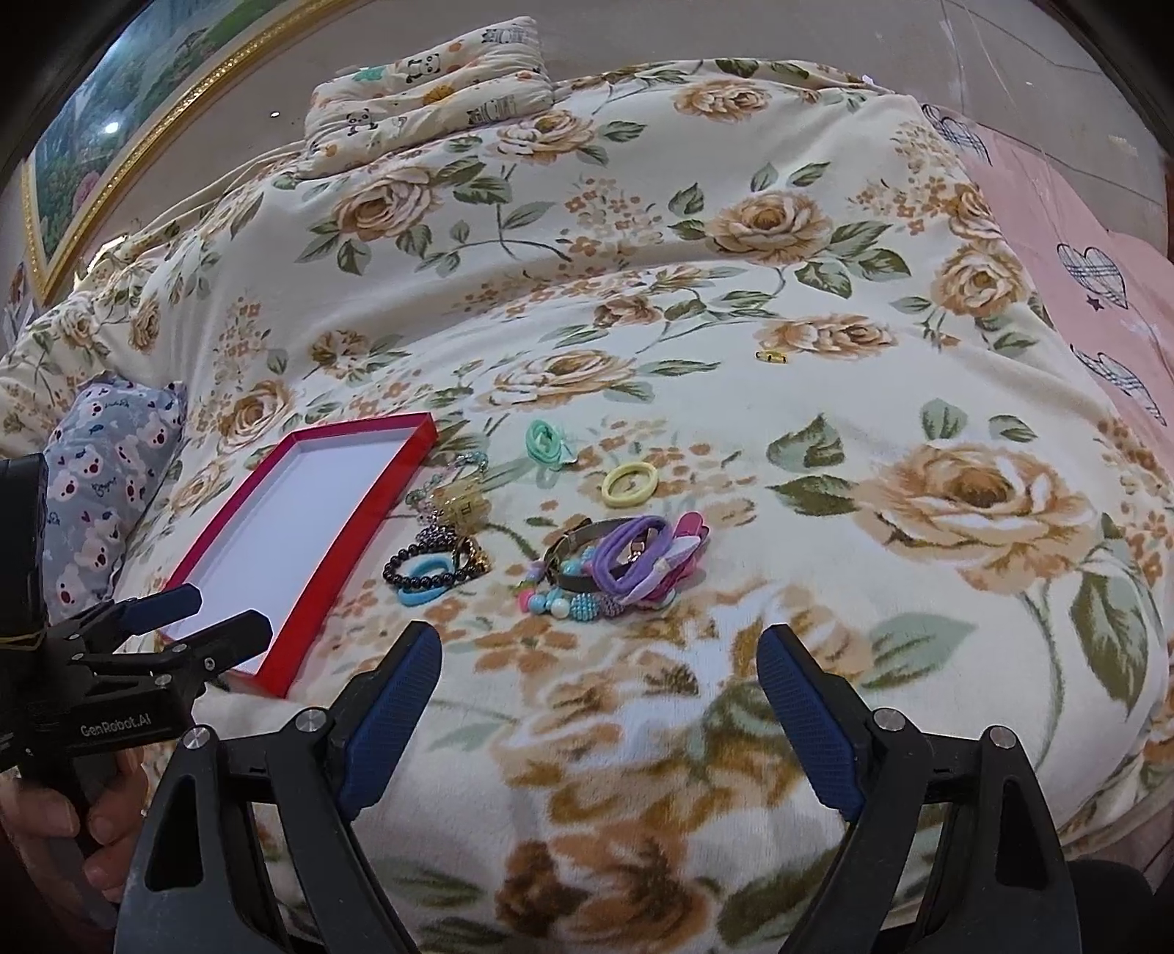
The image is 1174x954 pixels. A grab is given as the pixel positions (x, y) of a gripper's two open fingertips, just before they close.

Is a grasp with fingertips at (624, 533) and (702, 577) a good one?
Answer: Yes

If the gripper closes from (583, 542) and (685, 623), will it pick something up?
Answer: Yes

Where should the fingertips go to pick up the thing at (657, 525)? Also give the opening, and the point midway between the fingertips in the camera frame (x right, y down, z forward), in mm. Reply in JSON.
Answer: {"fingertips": [[582, 540], [724, 600]], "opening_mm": 86, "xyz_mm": [26, 33, 222]}

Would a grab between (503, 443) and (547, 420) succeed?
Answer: No

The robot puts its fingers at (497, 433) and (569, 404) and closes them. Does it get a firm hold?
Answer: No

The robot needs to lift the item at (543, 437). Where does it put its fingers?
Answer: [[503, 463], [582, 426]]

